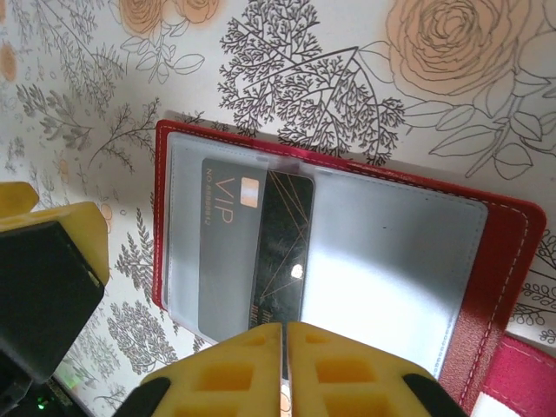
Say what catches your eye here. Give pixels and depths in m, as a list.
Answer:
- open red holder (512, 261): 0.096 m
- black card (261, 252): 0.147 m

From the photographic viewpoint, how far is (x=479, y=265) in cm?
10.0

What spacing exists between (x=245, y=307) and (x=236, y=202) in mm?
50

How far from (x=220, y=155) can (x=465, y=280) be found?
10.6 centimetres

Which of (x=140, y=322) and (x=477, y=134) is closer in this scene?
(x=477, y=134)

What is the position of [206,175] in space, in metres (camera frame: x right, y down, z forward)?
(-0.034, -0.015, 0.158)

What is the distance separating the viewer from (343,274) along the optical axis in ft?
0.412

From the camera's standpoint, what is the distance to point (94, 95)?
0.668 feet

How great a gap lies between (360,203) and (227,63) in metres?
0.082

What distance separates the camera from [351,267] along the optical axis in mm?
124

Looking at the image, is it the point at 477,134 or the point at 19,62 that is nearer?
the point at 477,134

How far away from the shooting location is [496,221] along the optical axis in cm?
9.6

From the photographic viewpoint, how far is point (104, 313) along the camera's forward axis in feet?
0.805

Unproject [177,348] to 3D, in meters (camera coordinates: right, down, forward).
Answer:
(-0.061, 0.084, 0.201)

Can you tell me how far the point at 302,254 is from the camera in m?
0.134

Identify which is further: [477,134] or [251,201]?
[251,201]

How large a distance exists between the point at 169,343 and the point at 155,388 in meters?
0.158

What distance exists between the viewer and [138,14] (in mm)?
169
